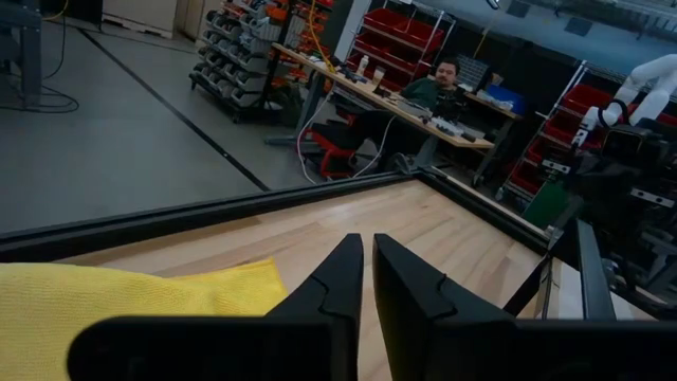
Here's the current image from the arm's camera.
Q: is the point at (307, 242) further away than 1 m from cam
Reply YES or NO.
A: NO
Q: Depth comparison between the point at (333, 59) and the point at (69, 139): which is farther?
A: The point at (333, 59)
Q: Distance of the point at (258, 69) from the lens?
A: 3.5 m
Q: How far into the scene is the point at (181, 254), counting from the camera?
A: 0.3 m
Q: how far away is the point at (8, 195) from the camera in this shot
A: 1.5 m
